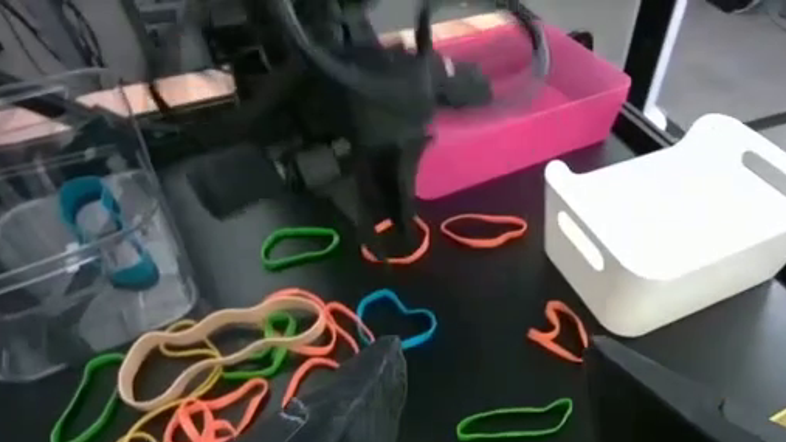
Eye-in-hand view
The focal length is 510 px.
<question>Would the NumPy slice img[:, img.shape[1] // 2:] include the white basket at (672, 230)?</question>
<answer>Yes.</answer>
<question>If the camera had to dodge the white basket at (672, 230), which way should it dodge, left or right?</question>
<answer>Left.</answer>
